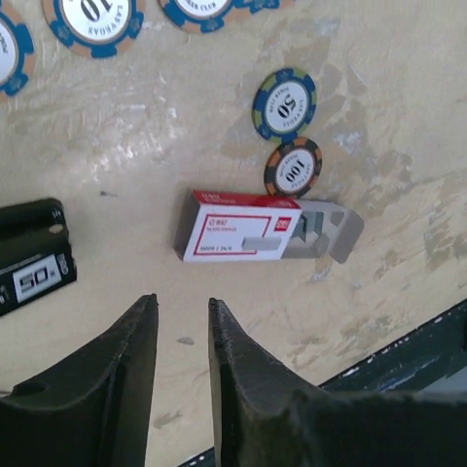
Operator: For this image, determine the depth of the box at pixel (236, 226). Give it in inches. Answer in a sentence.
Robot: From the viewpoint of this photo, the box at pixel (236, 226) is 9.0 in away.
Operator: Can you estimate how wide the box at pixel (236, 226) actually is? Give it in inches. Answer in a sentence.
Robot: The box at pixel (236, 226) has a width of 1.6 in.
